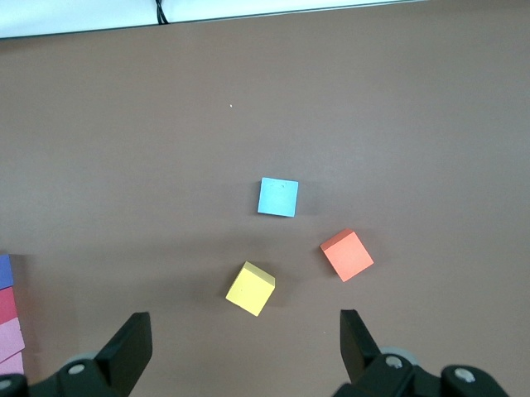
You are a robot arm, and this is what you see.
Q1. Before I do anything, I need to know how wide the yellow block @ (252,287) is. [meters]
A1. ~0.063 meters.

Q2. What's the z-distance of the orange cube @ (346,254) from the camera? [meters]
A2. ~0.537 meters.

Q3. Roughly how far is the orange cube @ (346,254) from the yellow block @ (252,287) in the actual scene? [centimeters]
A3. ~16.6 centimeters.

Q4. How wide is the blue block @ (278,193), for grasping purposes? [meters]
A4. ~0.059 meters.

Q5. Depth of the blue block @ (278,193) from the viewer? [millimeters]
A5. ~532 millimeters.

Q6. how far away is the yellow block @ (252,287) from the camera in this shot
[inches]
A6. ~20.9 inches.

